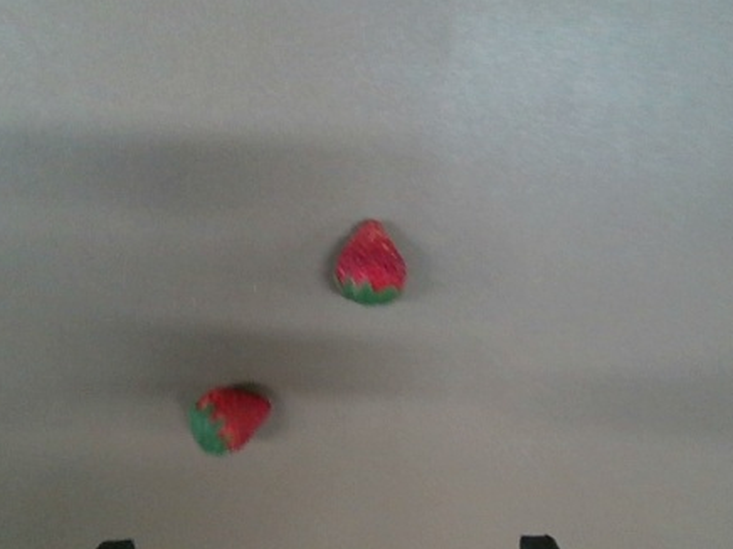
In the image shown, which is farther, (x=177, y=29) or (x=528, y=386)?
(x=528, y=386)

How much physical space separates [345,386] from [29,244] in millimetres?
165

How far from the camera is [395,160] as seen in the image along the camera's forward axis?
29.3cm

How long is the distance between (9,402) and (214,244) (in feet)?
0.459

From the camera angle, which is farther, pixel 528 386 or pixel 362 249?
pixel 528 386

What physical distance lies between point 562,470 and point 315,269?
16.4cm

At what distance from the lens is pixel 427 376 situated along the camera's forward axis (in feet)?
1.045

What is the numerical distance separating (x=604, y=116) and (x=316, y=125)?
0.125 meters

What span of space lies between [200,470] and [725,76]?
310 mm

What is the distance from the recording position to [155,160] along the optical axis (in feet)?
0.971

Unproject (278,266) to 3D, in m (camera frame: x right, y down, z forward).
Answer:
(-0.041, -0.004, 0.306)

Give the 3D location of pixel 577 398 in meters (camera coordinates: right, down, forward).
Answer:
(0.105, 0.062, 0.318)

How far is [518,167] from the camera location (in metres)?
0.291

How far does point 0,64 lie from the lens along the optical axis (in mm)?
287

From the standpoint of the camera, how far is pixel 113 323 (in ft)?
1.038

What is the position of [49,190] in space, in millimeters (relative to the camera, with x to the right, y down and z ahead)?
(-145, -38, 301)

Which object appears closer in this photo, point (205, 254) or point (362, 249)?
point (362, 249)

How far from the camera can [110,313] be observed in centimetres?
31.5

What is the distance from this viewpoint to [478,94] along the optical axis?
0.934 ft

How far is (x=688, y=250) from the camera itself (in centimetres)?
29.8

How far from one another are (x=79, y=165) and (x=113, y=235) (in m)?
0.034
